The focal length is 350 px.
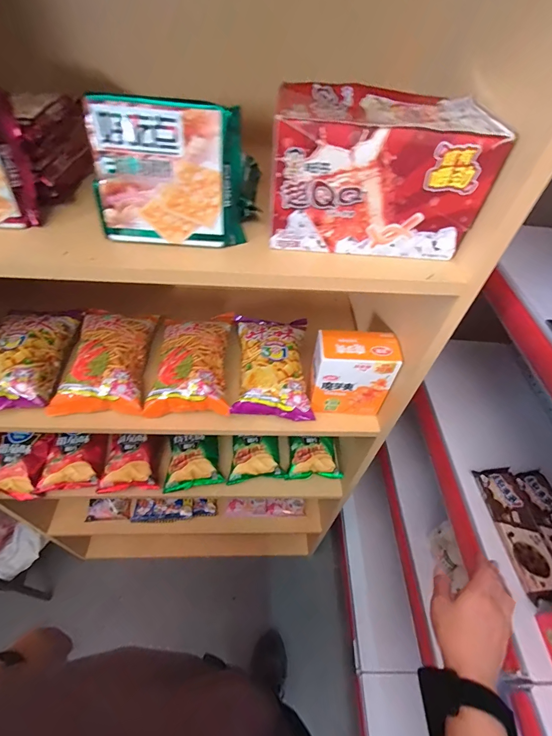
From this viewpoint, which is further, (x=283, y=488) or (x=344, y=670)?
(x=344, y=670)

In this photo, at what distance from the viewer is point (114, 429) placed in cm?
58.9

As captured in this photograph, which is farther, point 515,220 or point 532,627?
point 532,627

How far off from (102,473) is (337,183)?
0.771 m

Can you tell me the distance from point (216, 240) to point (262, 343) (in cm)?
26.9

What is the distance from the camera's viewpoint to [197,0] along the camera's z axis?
688 millimetres

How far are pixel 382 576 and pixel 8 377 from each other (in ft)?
3.852

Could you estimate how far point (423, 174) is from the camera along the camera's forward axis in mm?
322

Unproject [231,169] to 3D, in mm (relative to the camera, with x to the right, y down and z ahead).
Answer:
(-44, -197, 345)

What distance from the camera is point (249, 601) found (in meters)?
1.300

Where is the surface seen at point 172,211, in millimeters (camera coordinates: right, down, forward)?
(-106, -159, 354)

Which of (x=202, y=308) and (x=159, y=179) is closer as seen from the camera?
(x=159, y=179)

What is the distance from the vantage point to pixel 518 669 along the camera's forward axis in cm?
49.8

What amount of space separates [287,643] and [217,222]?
4.450ft

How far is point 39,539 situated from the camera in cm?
108.2

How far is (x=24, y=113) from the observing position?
366 millimetres

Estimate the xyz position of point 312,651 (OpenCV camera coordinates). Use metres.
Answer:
(0.117, 0.917, 1.125)

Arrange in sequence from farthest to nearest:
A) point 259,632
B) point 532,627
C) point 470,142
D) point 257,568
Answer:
point 257,568
point 259,632
point 532,627
point 470,142

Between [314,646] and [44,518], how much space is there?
93.4 cm

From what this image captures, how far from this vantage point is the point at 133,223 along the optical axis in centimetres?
36.3

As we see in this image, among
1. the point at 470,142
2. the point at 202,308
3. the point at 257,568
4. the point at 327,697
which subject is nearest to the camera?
the point at 470,142

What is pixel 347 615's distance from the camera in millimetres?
1139

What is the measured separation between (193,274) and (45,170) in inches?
8.70
